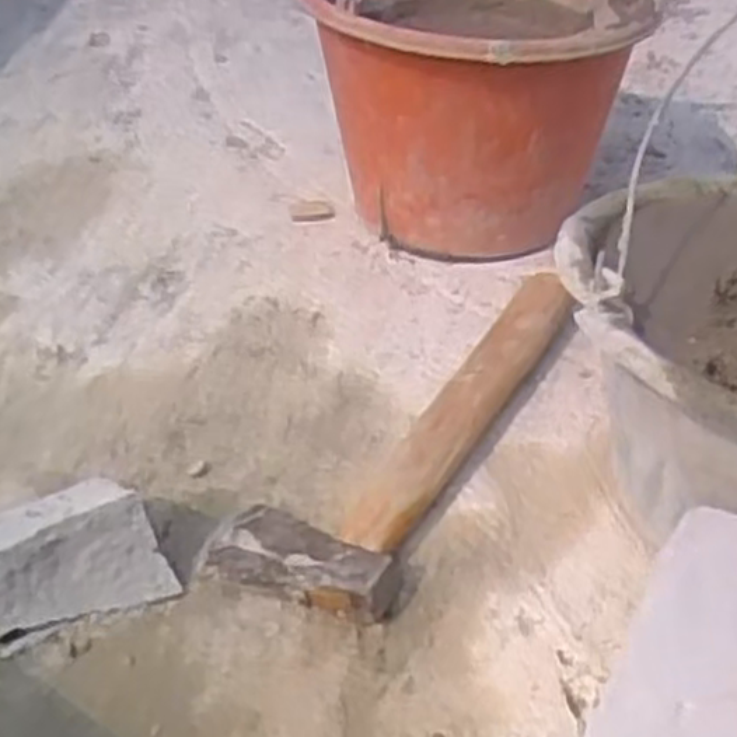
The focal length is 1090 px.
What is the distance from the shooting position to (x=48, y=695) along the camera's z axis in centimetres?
59.3

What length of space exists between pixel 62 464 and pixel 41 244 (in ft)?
0.934

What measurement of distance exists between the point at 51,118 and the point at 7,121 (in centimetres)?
5.5

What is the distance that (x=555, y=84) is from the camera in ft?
2.479

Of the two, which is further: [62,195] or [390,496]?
[62,195]

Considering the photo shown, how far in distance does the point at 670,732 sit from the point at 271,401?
400mm

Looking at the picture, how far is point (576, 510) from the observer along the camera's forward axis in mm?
676

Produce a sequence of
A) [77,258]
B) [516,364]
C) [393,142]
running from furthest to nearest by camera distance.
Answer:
[77,258]
[393,142]
[516,364]

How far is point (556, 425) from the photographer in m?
0.735

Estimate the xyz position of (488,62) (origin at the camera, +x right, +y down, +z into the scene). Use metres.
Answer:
(0.082, -0.212, 0.739)

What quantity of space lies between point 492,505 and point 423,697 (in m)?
0.143

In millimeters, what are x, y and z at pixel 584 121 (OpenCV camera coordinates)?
(161, -184, 791)

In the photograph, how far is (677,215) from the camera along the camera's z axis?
0.654m

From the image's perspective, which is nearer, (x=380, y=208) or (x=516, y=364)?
(x=516, y=364)

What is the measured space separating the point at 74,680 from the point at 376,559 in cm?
16.7

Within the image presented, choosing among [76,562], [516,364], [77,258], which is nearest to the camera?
[76,562]

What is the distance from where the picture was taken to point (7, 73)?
1235 millimetres

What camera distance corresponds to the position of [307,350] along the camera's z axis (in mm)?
812

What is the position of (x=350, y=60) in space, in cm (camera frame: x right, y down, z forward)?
(-1.3, -22.7, 79.8)

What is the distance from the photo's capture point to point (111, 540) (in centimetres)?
62.8

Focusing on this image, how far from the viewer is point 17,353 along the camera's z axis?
826mm

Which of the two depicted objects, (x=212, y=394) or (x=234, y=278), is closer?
(x=212, y=394)

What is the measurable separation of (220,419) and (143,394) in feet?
0.203
